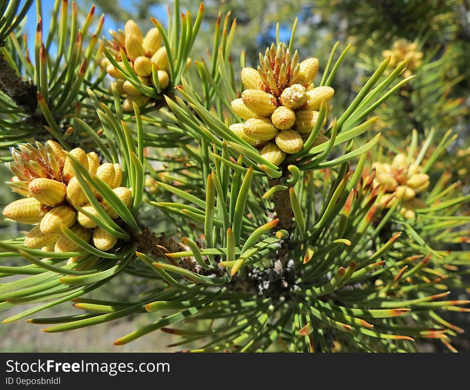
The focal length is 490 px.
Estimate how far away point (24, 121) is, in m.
0.187
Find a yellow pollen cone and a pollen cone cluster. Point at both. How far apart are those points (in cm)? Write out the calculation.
Yellow pollen cone: at (47, 190), depth ≈ 13.8 cm
Pollen cone cluster: at (60, 196), depth ≈ 14.2 cm
Difference in the image plane ≈ 0.3 cm
Depth difference = 14.2 - 13.8 = 0.4 cm
Distance = √(difference in the image plane² + depth difference²) = √(0.3² + 0.4²) = 0.5 cm
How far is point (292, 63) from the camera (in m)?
0.146
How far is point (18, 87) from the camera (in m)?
0.182
